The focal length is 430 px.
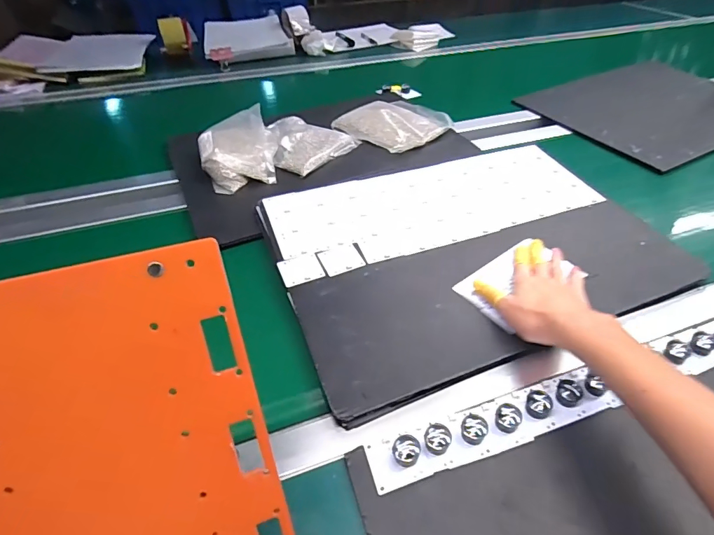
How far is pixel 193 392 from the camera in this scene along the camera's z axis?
23.9cm

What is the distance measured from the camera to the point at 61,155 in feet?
4.772

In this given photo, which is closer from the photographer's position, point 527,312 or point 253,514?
point 253,514

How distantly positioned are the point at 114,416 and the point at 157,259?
0.085m

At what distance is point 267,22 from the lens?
4.368 feet

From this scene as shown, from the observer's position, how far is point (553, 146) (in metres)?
0.766

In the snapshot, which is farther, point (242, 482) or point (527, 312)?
point (527, 312)

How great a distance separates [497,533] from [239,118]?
2.276 ft

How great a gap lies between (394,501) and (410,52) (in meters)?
1.150

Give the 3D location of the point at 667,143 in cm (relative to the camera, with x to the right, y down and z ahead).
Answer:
(56.7, -22.6, 73.7)

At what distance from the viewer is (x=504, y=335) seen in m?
0.439

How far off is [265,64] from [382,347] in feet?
3.198

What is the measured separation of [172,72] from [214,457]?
1120 millimetres

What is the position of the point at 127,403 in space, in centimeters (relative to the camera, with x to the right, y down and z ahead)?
(-11.9, 7.1, 23.6)

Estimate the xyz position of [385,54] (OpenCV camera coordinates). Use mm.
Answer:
(81, -596, 1198)

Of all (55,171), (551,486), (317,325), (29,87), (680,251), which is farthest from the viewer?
(55,171)

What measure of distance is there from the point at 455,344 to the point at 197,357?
0.283m

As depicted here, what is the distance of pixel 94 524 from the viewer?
0.766 feet

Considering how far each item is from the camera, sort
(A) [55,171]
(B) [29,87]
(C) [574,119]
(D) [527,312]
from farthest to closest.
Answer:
(A) [55,171]
(B) [29,87]
(C) [574,119]
(D) [527,312]

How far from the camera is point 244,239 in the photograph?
0.595 metres

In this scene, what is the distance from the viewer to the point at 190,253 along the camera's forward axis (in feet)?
0.777

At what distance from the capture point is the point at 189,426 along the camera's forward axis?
0.784ft

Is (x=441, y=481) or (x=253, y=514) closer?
(x=253, y=514)
